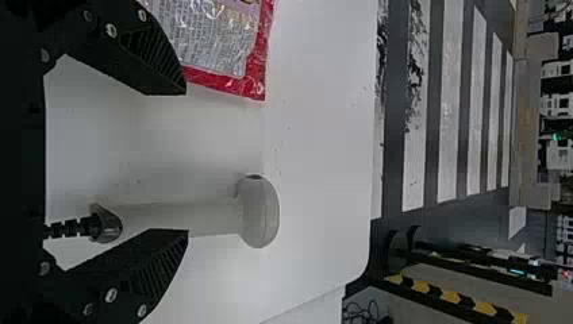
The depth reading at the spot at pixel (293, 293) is 15.4 in.
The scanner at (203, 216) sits 9.4 in from the camera.
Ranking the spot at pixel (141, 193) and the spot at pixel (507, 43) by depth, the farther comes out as the spot at pixel (507, 43).
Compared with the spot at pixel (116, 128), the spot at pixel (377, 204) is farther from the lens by 69.3 in.
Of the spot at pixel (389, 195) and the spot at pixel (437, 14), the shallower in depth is the spot at pixel (389, 195).
